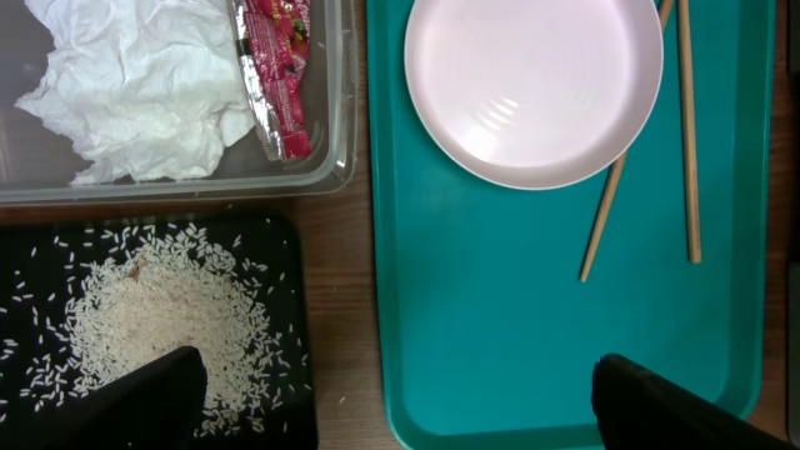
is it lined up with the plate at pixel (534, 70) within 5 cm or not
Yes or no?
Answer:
No.
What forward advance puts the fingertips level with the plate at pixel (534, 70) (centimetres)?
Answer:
25.1 cm.
